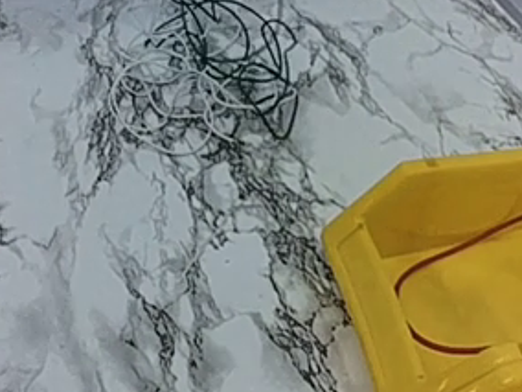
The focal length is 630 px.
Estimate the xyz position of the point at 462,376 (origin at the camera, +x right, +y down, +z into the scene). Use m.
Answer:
(0.089, 0.082, 0.268)

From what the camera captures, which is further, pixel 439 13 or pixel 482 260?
pixel 439 13

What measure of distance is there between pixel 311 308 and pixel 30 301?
0.533ft

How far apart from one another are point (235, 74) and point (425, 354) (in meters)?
0.256

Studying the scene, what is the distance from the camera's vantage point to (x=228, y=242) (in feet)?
1.265

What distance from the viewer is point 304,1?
0.553 metres

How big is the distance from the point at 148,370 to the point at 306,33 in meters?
0.315

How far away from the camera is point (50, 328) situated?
1.111 ft

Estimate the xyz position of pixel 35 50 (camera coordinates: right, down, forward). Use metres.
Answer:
(-0.185, -0.116, 0.487)

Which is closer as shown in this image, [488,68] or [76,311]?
[76,311]

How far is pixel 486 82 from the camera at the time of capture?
1.643 ft

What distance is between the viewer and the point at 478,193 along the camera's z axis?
0.351 metres

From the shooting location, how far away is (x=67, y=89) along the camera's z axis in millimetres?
461

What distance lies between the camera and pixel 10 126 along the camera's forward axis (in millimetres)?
433

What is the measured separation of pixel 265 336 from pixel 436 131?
0.693 feet

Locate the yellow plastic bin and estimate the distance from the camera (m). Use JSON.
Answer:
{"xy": [520, 343], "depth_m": 0.264}

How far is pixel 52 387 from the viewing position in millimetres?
317

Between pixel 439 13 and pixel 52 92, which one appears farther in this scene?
pixel 439 13
